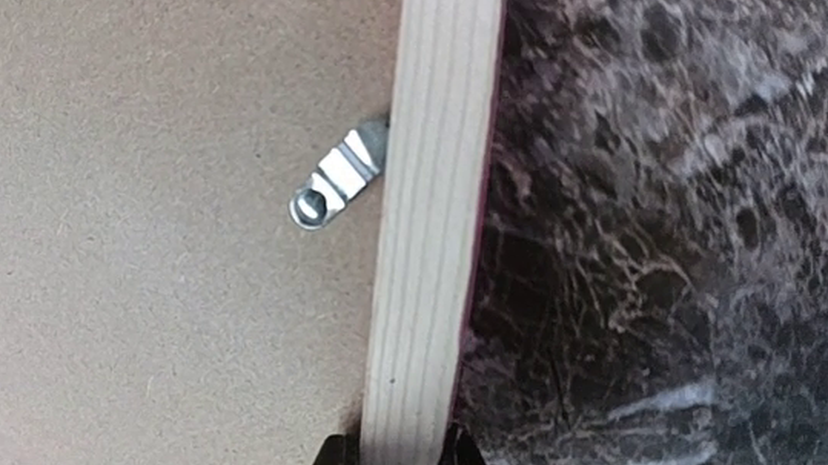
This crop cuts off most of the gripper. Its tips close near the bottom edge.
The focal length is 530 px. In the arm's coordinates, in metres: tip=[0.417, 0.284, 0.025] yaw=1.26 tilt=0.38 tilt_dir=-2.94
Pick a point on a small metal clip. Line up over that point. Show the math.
Small metal clip: pixel (351, 166)
Where the gripper would land: (405, 435)
Error right in the picture ≈ -0.009 m
Error up in the picture ≈ 0.056 m
Picture right, in the arm's axes = (cos(yaw), sin(yaw)) = (cos(1.26), sin(1.26)) = (0.306, 0.952)
Picture up, in the arm's axes = (-sin(yaw), cos(yaw)) = (-0.952, 0.306)
Move = error right * picture right + error up * picture up = -0.009 * (0.306, 0.952) + 0.056 * (-0.952, 0.306) = (-0.056, 0.009) m
New position = tip + move = (0.417, 0.284) + (-0.056, 0.009) = (0.361, 0.293) m
Distance to move = sqrt((-0.056)^2 + 0.009^2) = 0.057 m
Lined up before the move (within 0.02 m)? 0.057 >= 0.02, so no
